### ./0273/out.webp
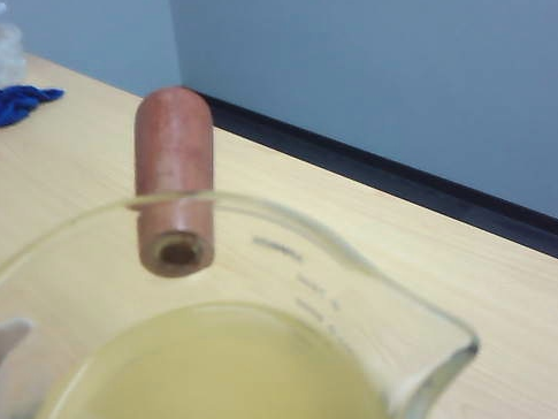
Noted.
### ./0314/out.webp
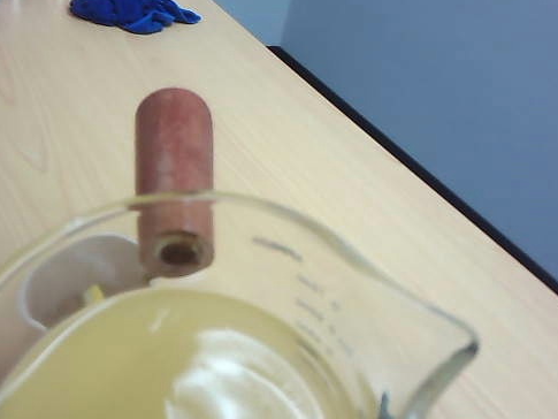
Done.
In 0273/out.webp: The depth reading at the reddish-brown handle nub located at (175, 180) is 0.3 feet.
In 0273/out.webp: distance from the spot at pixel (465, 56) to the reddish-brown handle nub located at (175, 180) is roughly 5.5 feet
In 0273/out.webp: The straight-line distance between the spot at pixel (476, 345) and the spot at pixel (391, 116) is 5.3 feet.
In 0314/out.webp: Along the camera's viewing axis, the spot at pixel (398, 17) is 6.7 feet out.
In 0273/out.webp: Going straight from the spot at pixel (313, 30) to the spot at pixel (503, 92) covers 2.4 feet.
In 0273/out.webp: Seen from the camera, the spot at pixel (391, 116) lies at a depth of 6.3 feet.
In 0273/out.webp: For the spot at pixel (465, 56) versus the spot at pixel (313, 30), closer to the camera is the spot at pixel (465, 56).
